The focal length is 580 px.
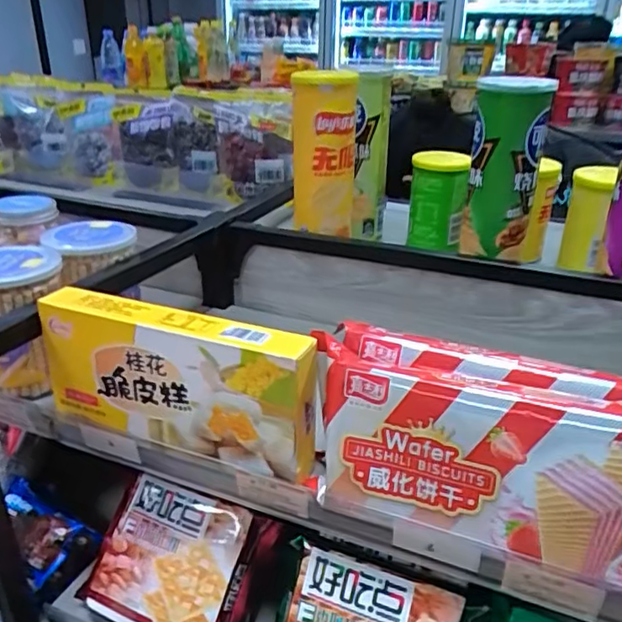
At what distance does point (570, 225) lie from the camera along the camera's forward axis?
668mm

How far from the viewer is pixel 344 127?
1.900 ft

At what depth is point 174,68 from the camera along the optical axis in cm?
176.3

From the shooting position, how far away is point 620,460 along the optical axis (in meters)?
0.318

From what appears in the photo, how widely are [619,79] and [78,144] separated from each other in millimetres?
1347

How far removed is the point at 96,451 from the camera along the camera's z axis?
1.554 feet

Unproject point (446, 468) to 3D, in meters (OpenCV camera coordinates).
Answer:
(0.083, 0.097, 0.358)

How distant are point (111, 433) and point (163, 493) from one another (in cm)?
8.9

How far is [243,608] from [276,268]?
33.7cm

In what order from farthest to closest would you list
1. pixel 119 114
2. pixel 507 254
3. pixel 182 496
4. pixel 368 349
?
pixel 119 114 → pixel 507 254 → pixel 182 496 → pixel 368 349

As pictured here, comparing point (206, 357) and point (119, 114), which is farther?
point (119, 114)

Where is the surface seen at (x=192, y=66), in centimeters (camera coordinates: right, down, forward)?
(-37.1, -76.2, 182.3)

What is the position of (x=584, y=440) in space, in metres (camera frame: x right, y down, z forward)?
(0.154, 0.073, 0.330)

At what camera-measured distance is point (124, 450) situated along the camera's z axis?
0.460 metres

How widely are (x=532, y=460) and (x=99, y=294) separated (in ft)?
1.048

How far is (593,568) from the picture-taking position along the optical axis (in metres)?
0.334

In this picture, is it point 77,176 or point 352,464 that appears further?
point 77,176

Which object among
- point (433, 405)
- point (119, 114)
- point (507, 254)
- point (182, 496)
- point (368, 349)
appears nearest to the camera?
point (433, 405)

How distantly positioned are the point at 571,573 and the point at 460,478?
0.266ft

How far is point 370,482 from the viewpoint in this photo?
38.1 centimetres

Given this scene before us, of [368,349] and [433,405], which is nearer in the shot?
[433,405]

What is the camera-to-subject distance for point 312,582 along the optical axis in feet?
1.425

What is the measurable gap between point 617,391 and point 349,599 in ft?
0.773
